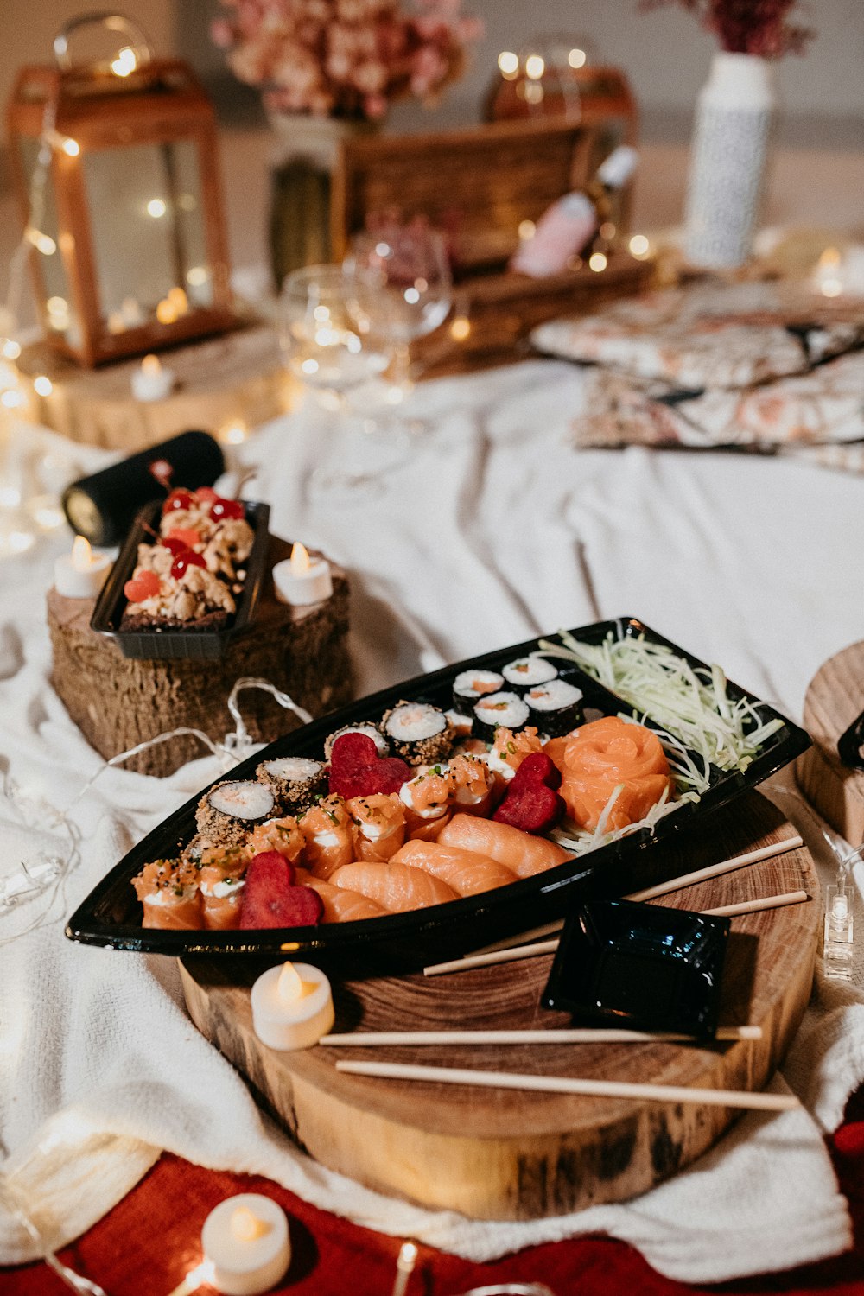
**What's the front-to-back distance from the wooden tree stump stand @ [201, 686] to the wooden crate @ [480, 223], relative to the camera? Answer in centimetres.**
76.3

**What's the distance from my viewpoint to the wooden round platter @ [517, 1124]? Answer in centimetres.**
76.7

**Quick one: depth of the pair of chopsticks @ [638, 896]? Answer in centimetres.**
87.7

**which of the wooden chopstick @ [573, 1085] and pixel [287, 771] does the camera see from farther away**
pixel [287, 771]

**The black boat-shaped sushi platter @ [454, 914] closer than 50 cm to the lens?**
No

**I'm trying to figure out if pixel [771, 910] or pixel [263, 13] is closer to the camera. Which?**
pixel [771, 910]

**Find the distance between the black boat-shaped sushi platter @ [454, 914] and the wooden round platter @ [517, 1124]. Answer in centimetres.**
10.3

